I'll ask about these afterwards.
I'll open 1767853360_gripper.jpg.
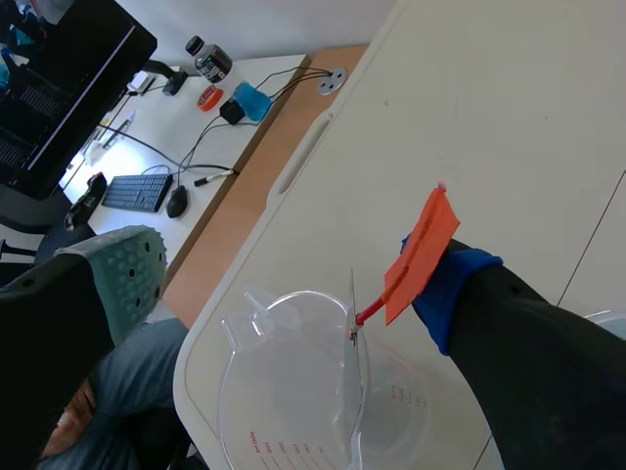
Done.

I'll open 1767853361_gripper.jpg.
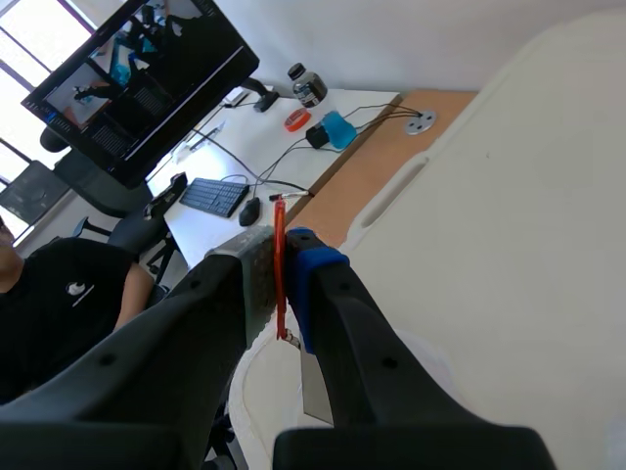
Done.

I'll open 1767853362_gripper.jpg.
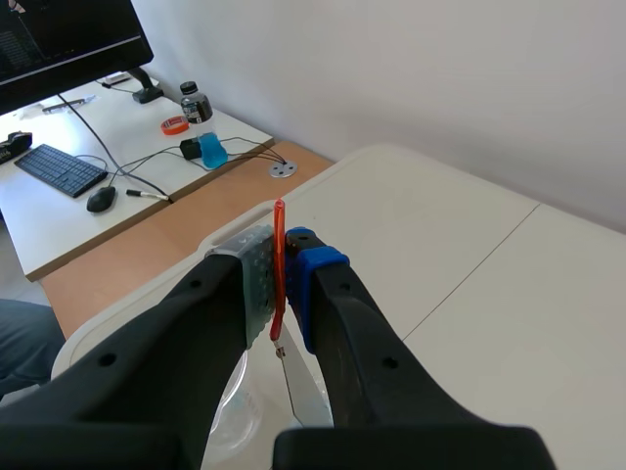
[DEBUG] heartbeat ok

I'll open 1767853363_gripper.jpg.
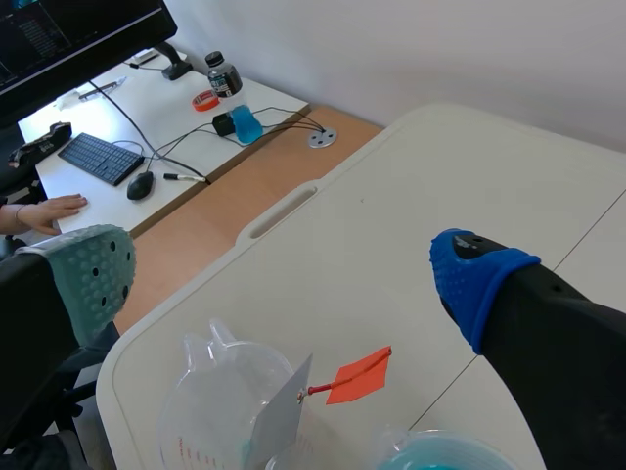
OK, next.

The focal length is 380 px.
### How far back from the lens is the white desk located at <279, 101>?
108.1 cm

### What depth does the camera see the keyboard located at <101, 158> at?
111.9 cm

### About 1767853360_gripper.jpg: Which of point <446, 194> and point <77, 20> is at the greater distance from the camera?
point <77, 20>

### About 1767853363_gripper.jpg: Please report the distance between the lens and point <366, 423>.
30.0 cm

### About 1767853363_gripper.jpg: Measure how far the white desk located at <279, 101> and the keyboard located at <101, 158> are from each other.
55.2 cm

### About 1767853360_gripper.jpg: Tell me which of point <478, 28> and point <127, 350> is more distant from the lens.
point <127, 350>

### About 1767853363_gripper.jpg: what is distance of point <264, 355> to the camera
26.5 cm

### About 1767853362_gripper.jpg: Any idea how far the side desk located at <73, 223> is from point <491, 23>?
98.3 cm

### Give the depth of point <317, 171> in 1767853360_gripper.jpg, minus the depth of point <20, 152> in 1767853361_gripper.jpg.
-225.3 cm

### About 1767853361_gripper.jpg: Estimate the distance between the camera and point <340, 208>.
82.7 cm

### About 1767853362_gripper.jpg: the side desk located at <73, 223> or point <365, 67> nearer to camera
point <365, 67>

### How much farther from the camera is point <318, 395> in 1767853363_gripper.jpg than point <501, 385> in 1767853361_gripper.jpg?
7.7 cm

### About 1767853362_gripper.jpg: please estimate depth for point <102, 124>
134.7 cm

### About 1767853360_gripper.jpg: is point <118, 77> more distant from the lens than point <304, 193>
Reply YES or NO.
YES

